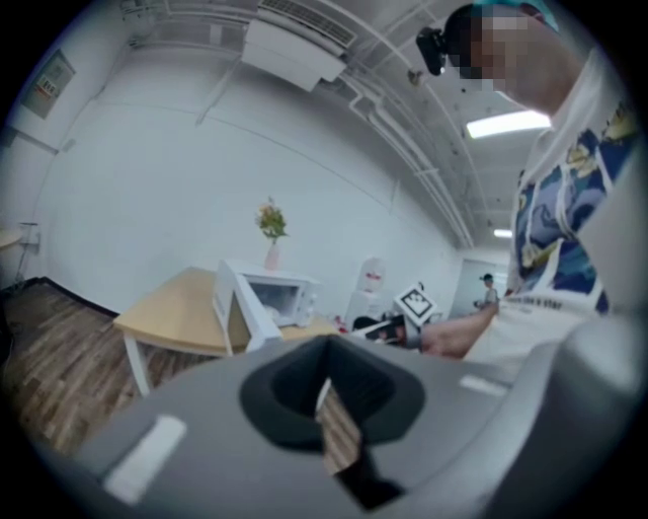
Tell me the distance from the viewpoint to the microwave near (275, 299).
Roughly 77.9 cm.
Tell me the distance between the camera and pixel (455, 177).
The camera is 242.3 cm from pixel (455, 177).
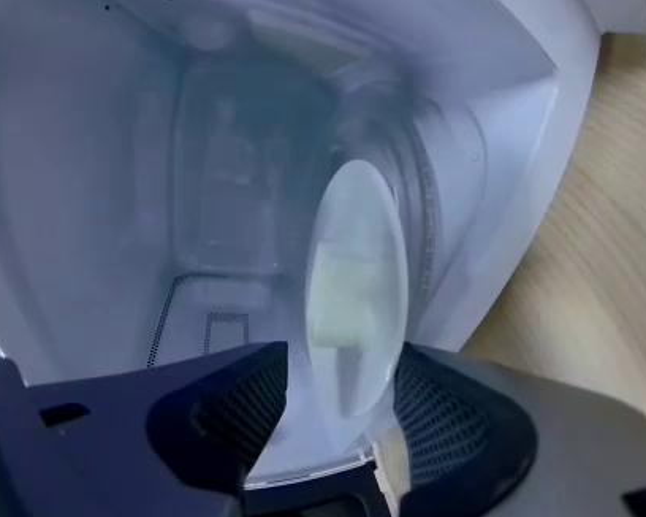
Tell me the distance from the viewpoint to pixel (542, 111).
Roughly 5.1 cm.
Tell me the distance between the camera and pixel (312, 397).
The camera is 21.6 cm from pixel (312, 397).
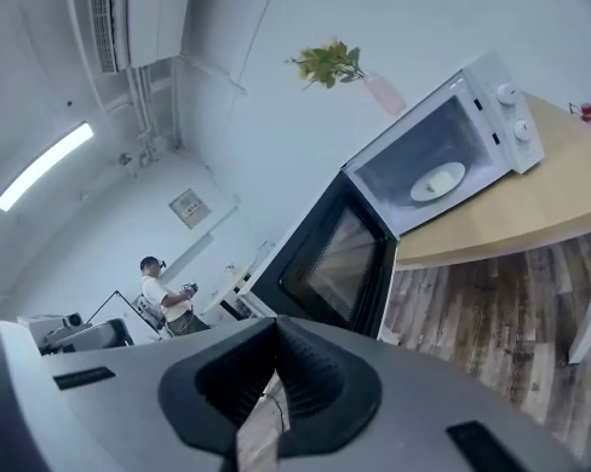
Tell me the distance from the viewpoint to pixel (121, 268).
Roughly 196.0 cm.
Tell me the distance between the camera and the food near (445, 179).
The camera is 35.3 cm from the food near (445, 179).
